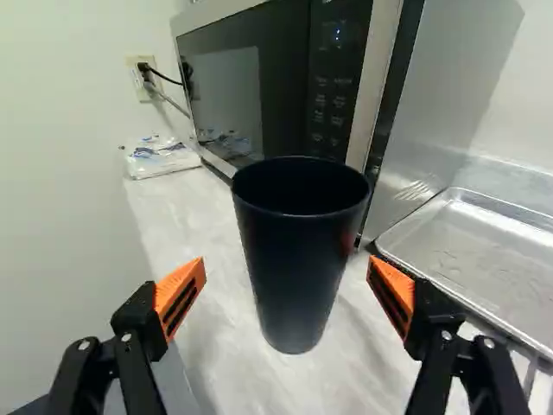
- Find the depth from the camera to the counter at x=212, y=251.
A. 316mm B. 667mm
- A. 316mm
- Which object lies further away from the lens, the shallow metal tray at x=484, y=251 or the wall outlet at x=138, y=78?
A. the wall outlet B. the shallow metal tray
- A. the wall outlet
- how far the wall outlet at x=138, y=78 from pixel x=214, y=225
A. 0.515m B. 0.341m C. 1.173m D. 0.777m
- A. 0.515m
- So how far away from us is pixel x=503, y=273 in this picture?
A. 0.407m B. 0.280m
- B. 0.280m
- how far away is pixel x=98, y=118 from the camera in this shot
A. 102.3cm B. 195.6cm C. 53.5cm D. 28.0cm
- C. 53.5cm
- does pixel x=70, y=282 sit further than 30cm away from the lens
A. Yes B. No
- A. Yes
